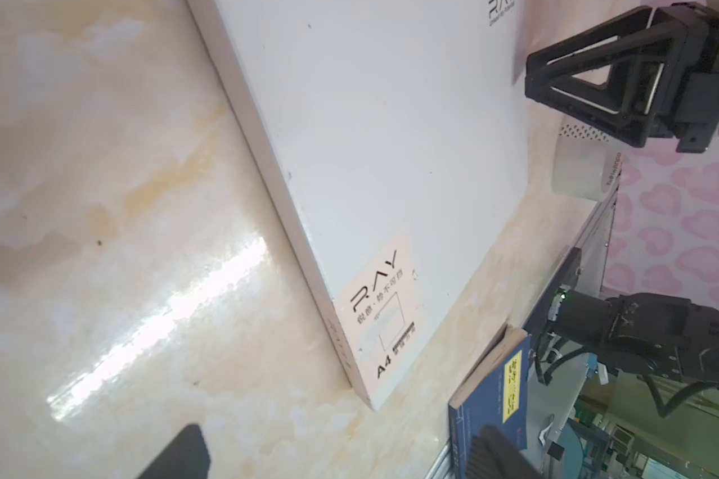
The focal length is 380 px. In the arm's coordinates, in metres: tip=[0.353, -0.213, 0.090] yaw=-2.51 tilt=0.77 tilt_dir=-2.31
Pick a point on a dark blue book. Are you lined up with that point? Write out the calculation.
Dark blue book: pixel (488, 401)
Going straight down, the gripper lands at: (193, 320)
Error right in the image ~ 0.291 m
Error up in the image ~ -0.210 m
Image right, in the arm's axes = (cos(yaw), sin(yaw)) = (cos(-2.51), sin(-2.51)) = (-0.807, -0.590)
Image up, in the arm's axes = (-sin(yaw), cos(yaw)) = (0.590, -0.807)
Move = error right * image right + error up * image up = 0.291 * (-0.807, -0.590) + (-0.210) * (0.590, -0.807) = (-0.359, -0.002) m
New position = tip + move = (0.353, -0.213) + (-0.359, -0.002) = (-0.006, -0.215) m
Length of the move = sqrt((-0.359)**2 + (-0.002)**2) = 0.359 m
Lined up (within 0.02 m)? 0.359 >= 0.02, so no
